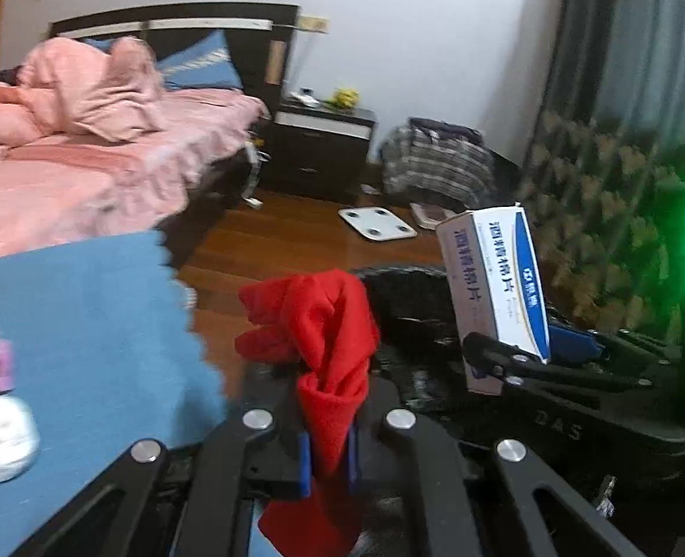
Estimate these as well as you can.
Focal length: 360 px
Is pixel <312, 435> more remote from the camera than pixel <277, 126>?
No.
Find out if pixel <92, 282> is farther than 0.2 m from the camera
Yes.
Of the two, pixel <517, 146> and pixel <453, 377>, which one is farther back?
Pixel <517, 146>.
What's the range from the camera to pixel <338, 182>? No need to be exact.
~1.8 m.
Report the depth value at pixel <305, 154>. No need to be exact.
~1.7 m.
